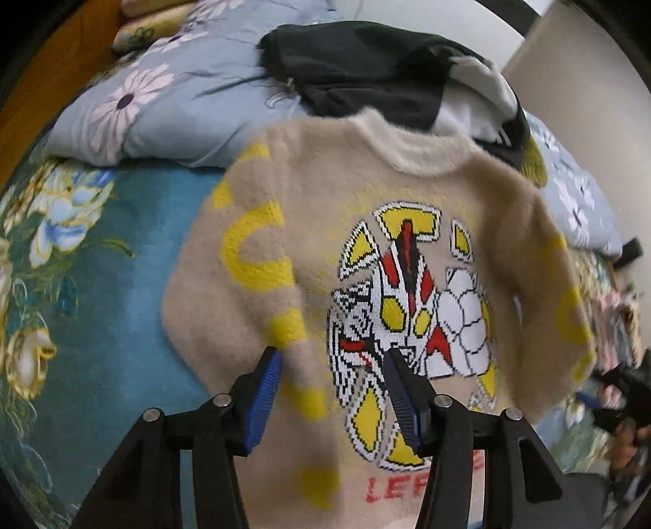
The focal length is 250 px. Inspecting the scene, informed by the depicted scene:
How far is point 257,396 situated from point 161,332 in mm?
140

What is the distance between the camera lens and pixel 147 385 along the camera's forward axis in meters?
0.148

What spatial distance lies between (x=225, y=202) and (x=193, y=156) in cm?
13.2

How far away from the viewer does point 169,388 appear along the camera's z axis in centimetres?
15.3

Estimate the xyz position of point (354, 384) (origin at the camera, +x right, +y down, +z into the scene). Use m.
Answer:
(0.016, 0.062, 0.148)

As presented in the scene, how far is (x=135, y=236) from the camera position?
18.6 centimetres

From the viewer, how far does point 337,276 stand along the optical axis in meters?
0.159

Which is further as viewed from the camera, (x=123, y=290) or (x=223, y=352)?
(x=123, y=290)

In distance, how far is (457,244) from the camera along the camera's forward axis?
0.616 ft

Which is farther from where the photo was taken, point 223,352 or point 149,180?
point 149,180

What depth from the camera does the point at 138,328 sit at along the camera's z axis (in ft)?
0.529

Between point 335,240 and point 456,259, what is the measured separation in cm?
10.3

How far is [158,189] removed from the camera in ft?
0.676

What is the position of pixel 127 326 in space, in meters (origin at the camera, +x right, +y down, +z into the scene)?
(-0.171, 0.034, 0.159)

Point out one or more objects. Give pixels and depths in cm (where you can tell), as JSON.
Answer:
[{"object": "teal floral blanket", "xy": [110, 309]}, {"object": "light blue quilt", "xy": [171, 106], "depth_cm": 17.9}, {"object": "beige sweater", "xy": [366, 252], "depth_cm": 16.5}]

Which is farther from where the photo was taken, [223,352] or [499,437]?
[223,352]

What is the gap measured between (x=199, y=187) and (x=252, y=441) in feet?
0.788

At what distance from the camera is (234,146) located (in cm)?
21.4
